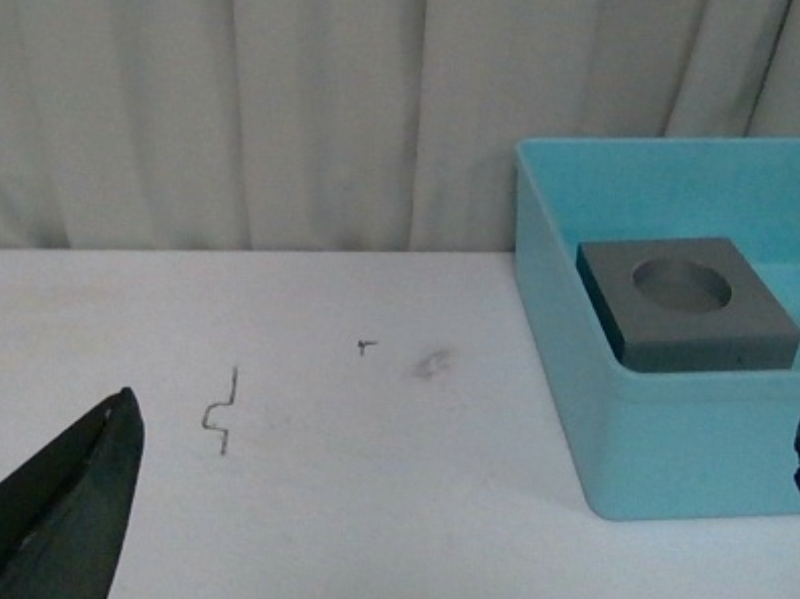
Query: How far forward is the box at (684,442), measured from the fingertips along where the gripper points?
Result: Along the gripper's pointing direction, the box at (684,442) lies ahead of the fingertips by 18.5 centimetres.
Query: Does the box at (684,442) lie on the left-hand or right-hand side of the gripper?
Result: Horizontally, the box at (684,442) is offset from the gripper to the right.
